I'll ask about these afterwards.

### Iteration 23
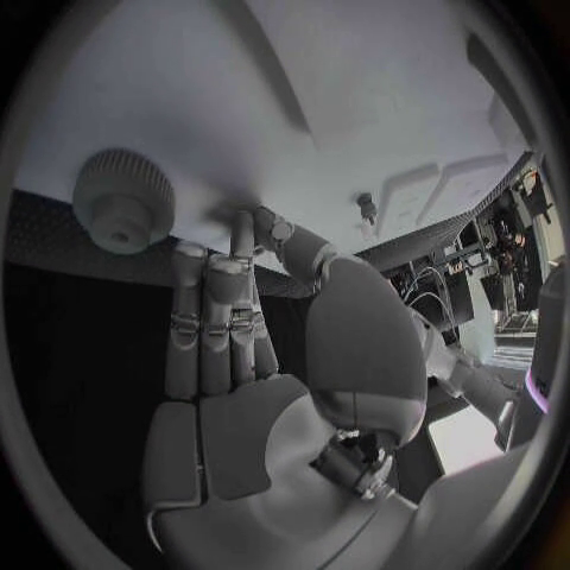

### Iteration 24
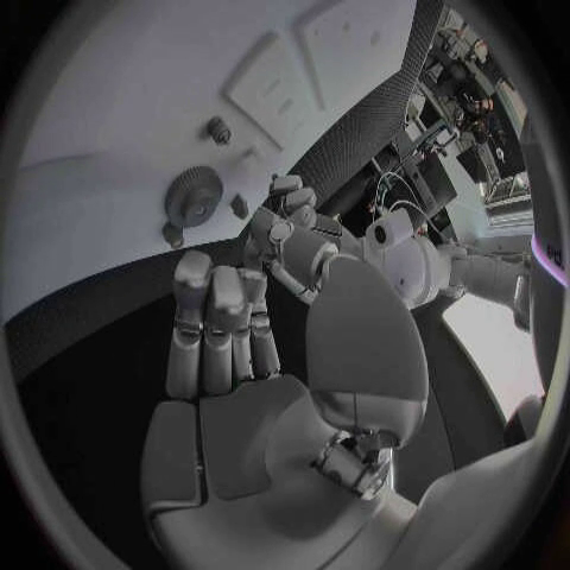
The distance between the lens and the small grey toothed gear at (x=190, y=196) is 120 mm.
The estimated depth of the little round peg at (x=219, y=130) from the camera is 90 mm.
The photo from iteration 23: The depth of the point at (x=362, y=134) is 64 mm.
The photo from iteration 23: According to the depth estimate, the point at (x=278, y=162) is 78 mm from the camera.
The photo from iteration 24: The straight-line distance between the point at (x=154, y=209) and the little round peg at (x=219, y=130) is 82 mm.
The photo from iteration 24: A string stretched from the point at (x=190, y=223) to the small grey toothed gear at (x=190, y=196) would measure 26 mm.
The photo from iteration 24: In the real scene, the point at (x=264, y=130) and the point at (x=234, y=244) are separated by 242 mm, point to point.
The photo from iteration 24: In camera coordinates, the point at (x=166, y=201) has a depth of 118 mm.
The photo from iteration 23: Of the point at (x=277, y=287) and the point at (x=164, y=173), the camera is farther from the point at (x=277, y=287).
